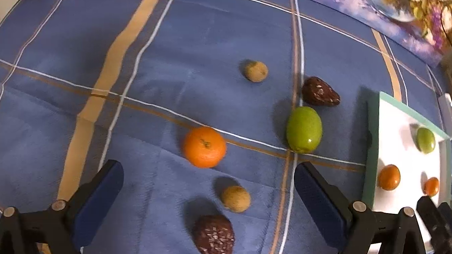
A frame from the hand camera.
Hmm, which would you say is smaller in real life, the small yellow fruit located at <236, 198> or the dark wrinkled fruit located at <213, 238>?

The small yellow fruit

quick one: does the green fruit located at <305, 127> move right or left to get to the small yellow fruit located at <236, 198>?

Left

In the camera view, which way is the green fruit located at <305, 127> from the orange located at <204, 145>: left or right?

Right

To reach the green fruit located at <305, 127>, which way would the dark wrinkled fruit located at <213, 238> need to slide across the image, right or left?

Right

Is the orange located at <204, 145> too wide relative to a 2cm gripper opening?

Yep

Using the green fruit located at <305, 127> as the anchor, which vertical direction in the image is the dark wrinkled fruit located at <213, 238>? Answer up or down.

Down

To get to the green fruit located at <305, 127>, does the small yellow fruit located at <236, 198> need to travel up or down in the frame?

Up

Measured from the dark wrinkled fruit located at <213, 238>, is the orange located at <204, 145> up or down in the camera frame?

Up

